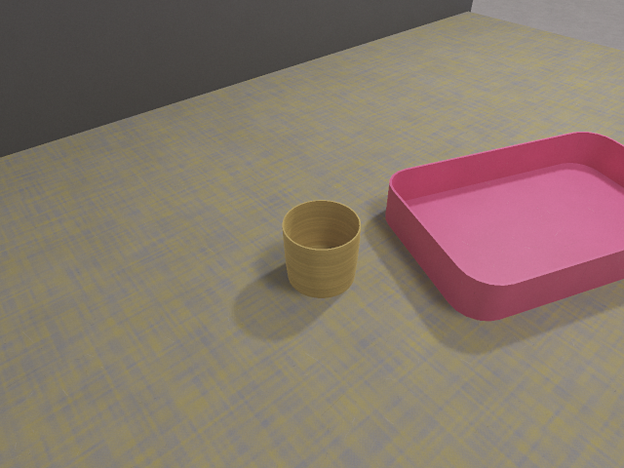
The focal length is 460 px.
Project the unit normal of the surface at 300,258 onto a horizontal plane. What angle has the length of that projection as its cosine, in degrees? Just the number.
1
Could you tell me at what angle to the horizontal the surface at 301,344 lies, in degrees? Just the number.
0
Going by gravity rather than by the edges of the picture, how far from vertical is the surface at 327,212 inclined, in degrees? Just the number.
0
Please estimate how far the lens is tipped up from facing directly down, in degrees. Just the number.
49
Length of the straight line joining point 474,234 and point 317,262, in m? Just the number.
0.203
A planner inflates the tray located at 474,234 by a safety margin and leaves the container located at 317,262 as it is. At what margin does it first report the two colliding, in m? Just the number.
0.063
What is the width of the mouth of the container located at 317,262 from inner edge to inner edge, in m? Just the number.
0.071
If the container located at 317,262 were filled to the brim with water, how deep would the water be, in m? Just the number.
0.058
